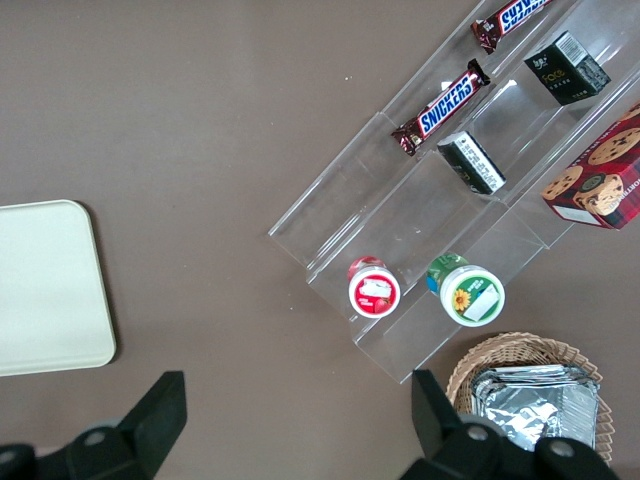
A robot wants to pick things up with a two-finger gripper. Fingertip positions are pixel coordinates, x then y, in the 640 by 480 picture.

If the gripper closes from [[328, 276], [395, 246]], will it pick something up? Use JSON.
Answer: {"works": false, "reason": "slips"}

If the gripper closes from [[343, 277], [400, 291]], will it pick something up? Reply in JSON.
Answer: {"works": true}

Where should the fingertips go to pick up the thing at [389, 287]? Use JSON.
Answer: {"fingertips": [[336, 302], [406, 304]]}

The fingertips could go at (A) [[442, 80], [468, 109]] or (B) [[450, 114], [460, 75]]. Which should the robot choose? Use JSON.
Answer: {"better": "A", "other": "too_narrow"}

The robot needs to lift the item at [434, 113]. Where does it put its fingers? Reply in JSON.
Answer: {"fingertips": [[426, 88], [461, 120]]}

